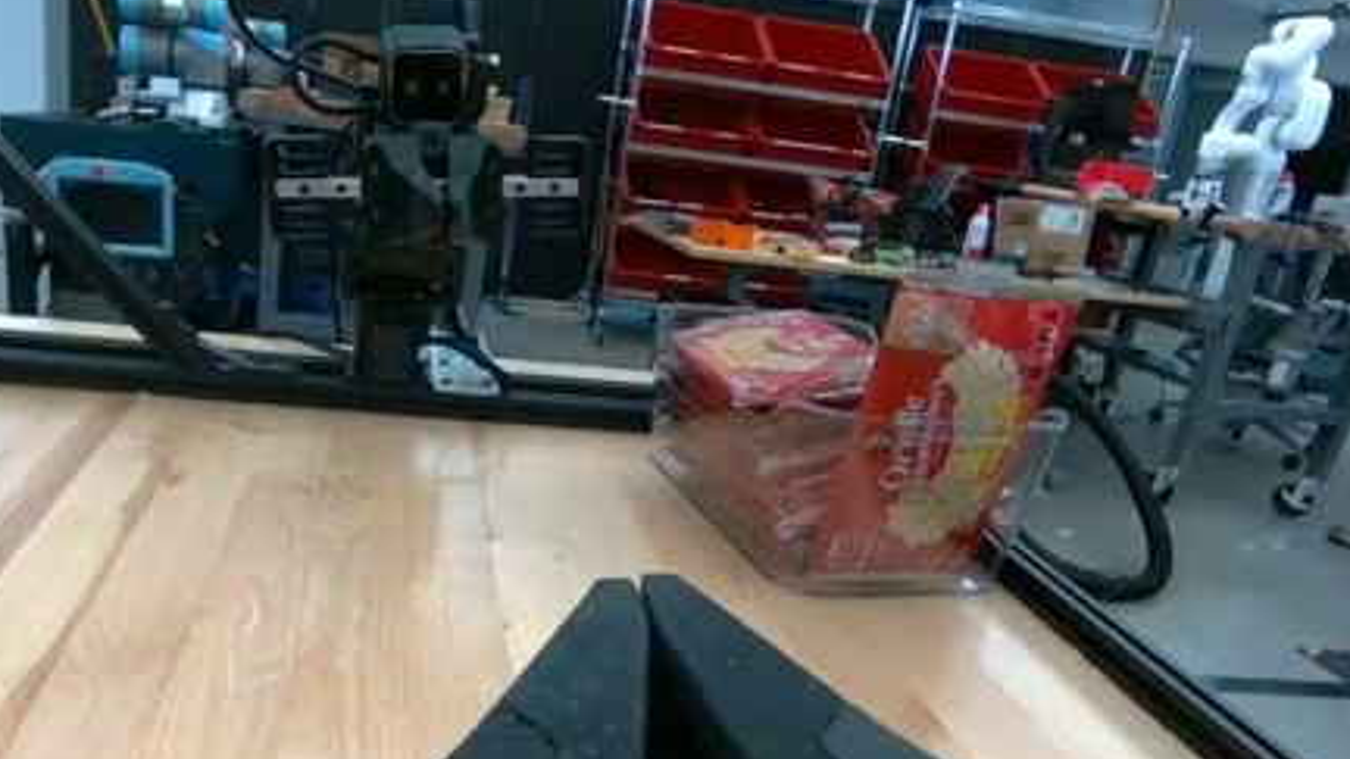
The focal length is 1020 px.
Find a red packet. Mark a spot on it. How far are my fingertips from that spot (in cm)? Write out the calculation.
Where the fingertips would meet: pixel (635, 617), depth ≈ 10.9 cm
Red packet: pixel (976, 345), depth ≈ 49.6 cm
Forward = object depth − fingertip depth = 49.6 − 10.9 = 38.7 cm
Right of the fingertips ≈ 20.5 cm
Down from the fingertips ≈ -6.7 cm
Total distance = √(forward² + right² + down²) = √(38.7² + 20.5² + (-6.7)²) = 44.3 cm
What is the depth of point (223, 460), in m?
0.62
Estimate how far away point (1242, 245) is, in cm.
319.1
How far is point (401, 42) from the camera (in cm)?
55.9
